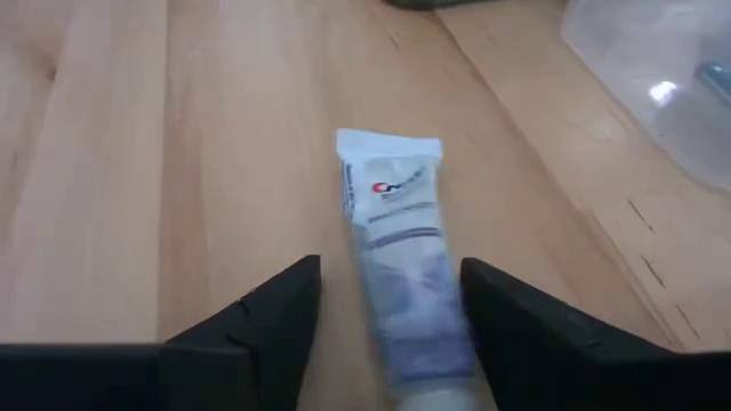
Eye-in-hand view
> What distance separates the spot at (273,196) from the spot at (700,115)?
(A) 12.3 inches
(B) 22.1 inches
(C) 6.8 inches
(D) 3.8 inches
(C) 6.8 inches
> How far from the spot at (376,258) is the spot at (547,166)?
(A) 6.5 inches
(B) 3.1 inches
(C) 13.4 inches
(B) 3.1 inches
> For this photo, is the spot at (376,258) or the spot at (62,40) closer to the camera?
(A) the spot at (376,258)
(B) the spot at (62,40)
(A) the spot at (376,258)
